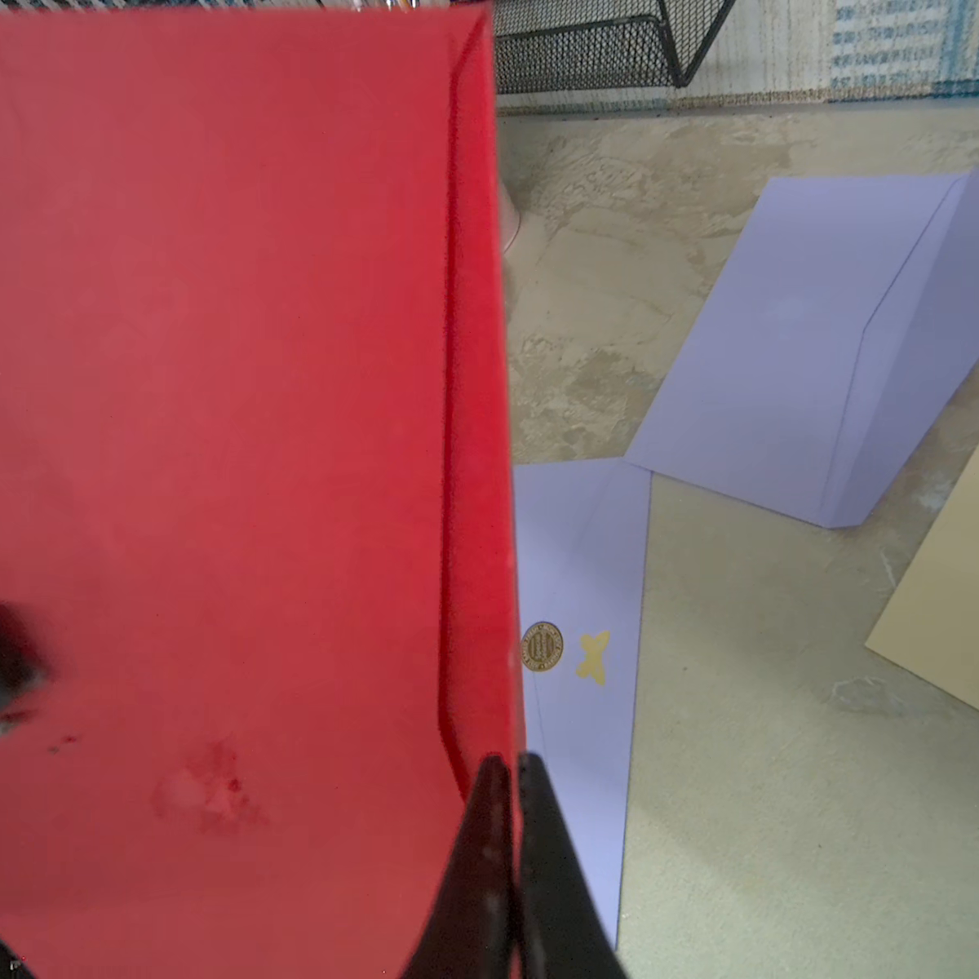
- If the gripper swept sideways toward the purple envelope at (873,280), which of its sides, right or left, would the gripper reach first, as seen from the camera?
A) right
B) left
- B
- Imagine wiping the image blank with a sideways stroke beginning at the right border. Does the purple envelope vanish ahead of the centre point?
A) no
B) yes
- B
